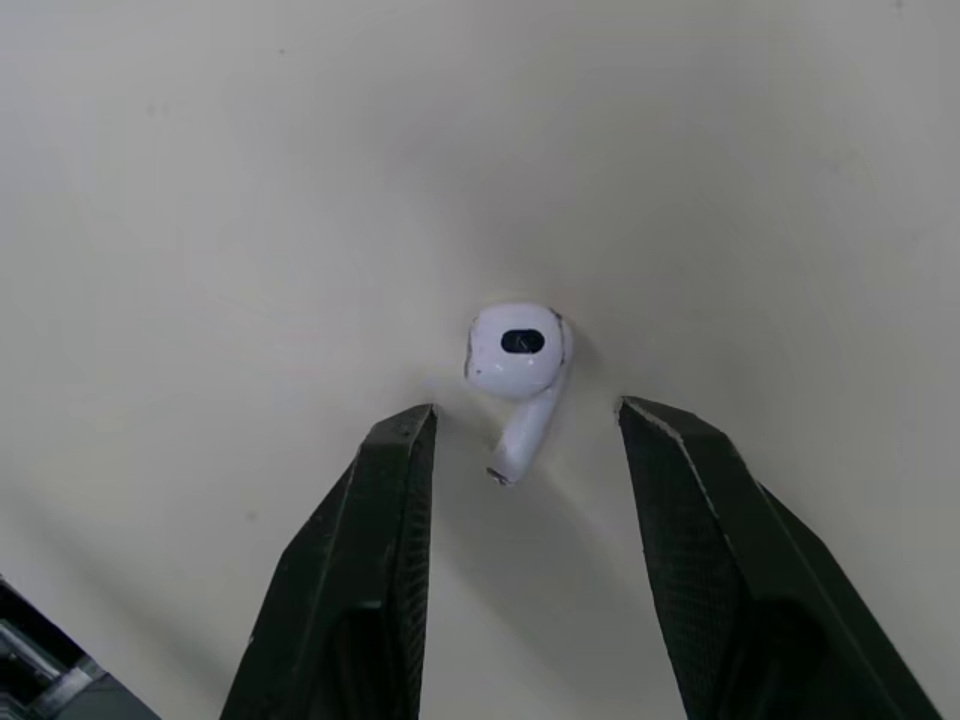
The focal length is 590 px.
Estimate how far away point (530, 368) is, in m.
0.09
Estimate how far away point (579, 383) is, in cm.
10.2
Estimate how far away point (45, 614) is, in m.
0.11
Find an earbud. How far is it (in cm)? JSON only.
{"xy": [521, 344], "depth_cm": 9.2}
